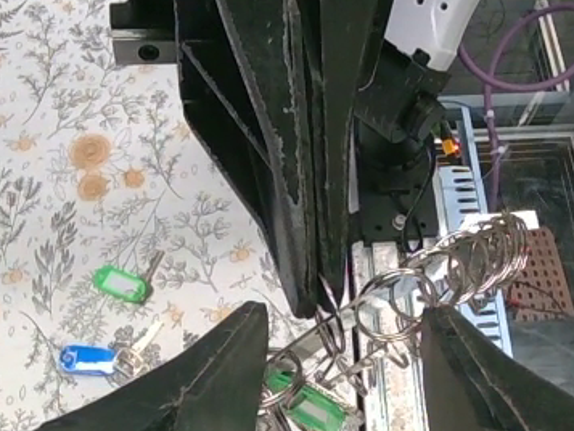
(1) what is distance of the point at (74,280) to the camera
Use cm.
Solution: 57.5 cm or so.
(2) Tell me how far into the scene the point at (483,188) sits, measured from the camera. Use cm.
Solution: It's 58.2 cm away.
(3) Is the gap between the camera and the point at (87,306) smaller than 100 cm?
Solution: Yep.
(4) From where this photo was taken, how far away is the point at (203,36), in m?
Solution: 0.168 m or so.
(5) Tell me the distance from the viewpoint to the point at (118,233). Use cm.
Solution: About 59.2 cm.
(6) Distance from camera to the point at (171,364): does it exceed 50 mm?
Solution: Yep.
